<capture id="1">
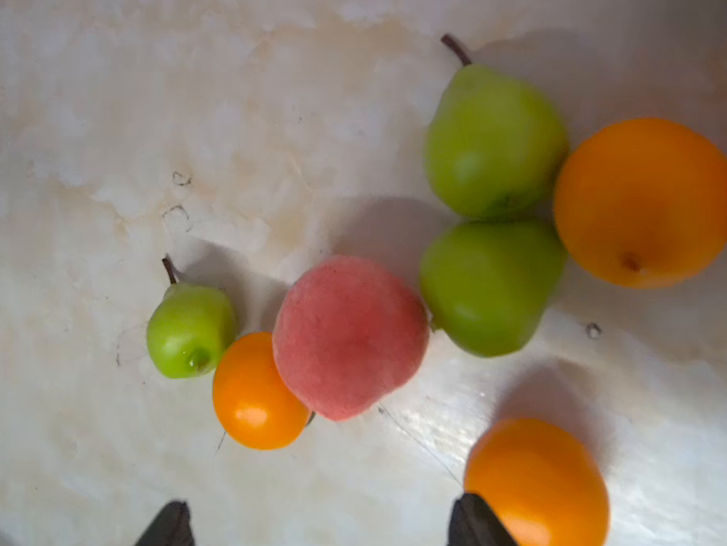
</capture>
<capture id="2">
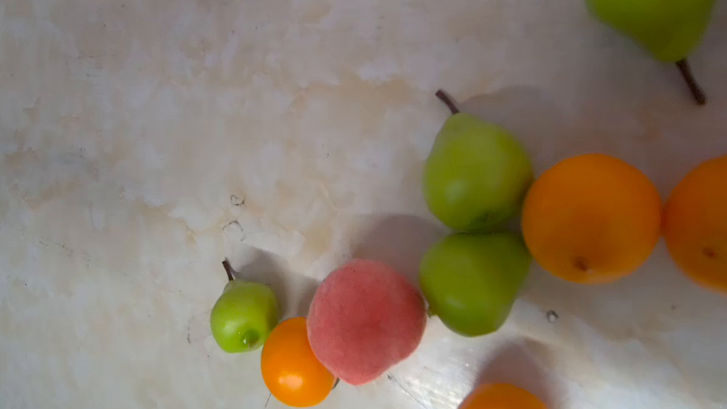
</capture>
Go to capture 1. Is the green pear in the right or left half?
right
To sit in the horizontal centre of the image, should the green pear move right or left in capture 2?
left
